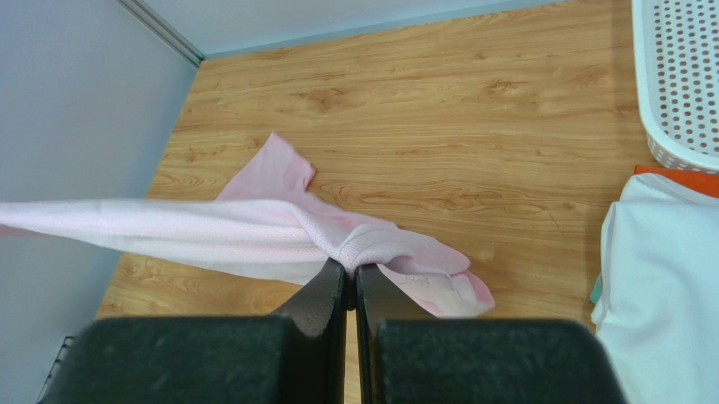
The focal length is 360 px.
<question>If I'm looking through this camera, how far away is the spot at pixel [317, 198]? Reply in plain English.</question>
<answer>Along the camera's viewing axis, the spot at pixel [317, 198] is 61.0 cm out.</answer>
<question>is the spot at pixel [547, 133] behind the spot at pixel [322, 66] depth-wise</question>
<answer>nope</answer>
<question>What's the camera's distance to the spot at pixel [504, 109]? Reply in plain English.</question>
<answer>The estimated depth of the spot at pixel [504, 109] from the camera is 52.6 cm.</answer>
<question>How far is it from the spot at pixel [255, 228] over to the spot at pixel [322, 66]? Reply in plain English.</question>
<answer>The segment joining the spot at pixel [255, 228] and the spot at pixel [322, 66] has a length of 61.2 cm.</answer>
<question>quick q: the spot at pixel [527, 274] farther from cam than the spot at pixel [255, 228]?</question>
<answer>yep</answer>
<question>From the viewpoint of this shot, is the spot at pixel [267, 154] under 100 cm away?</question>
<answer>yep</answer>
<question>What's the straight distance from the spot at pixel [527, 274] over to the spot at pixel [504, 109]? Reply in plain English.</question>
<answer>The spot at pixel [527, 274] and the spot at pixel [504, 109] sit about 24.0 cm from each other.</answer>
